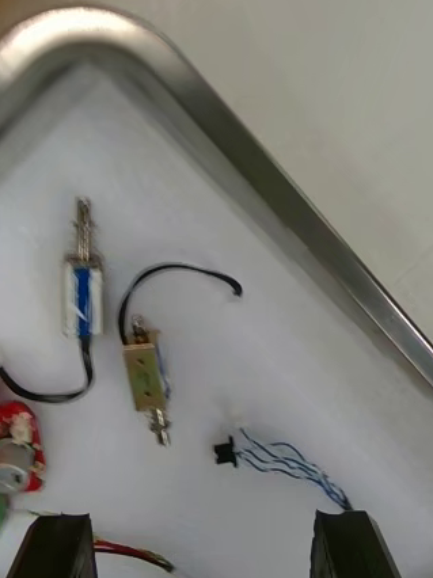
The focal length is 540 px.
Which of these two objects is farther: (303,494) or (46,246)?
(303,494)

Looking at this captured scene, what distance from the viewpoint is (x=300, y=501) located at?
0.274 metres

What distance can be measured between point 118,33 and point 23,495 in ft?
0.655

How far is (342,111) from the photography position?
0.218 metres

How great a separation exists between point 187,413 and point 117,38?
15.9cm

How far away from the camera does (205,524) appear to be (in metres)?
0.268

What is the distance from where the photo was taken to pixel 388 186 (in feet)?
0.765

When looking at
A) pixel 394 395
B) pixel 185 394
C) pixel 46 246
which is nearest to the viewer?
pixel 46 246

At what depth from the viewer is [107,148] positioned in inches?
7.92

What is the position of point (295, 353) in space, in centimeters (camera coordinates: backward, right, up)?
(-24.6, 3.6, -2.9)

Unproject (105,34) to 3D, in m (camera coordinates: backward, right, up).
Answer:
(-0.166, -0.035, 0.081)

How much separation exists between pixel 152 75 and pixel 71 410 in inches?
5.67

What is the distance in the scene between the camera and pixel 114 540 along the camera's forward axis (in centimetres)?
26.1

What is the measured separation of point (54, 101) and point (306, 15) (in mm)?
101

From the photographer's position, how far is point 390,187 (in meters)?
0.234

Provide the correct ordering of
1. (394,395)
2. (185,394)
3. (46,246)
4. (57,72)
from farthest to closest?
(394,395)
(185,394)
(46,246)
(57,72)

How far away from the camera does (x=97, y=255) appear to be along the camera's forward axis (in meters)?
0.212

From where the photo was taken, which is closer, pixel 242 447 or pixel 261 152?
pixel 261 152

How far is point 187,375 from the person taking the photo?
9.41 inches

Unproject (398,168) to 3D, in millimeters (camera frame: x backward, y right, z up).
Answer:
(-231, 79, 52)

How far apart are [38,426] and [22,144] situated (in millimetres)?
120

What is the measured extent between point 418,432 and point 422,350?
0.065m

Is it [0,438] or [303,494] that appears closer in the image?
[0,438]
